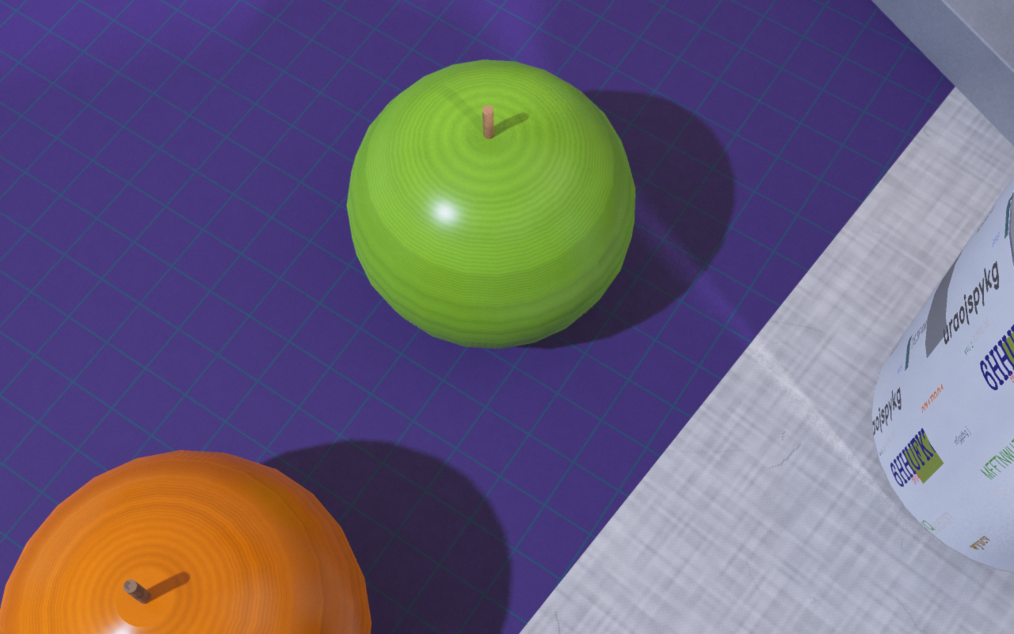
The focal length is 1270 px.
- Can you tell if pixel (x=39, y=330) is more than 14 centimeters away from the camera?
- yes
- how far away is pixel (x=640, y=229) from the camera in this shot
- The depth is 35.7 centimeters.
- Let me know the depth of pixel (x=972, y=549).
- The depth is 30.8 centimeters.
- Is distance camera to pixel (x=582, y=266) smaller than 20 centimeters?
- no
- If I'm looking through this camera, how far away is pixel (x=565, y=283)?
- That's 29.8 centimeters.
- Looking at this photo, what's the depth of pixel (x=956, y=604)?
- Somewhere near 31.3 centimeters.
- Report the depth value at pixel (x=503, y=282).
- Its depth is about 29.3 centimeters.
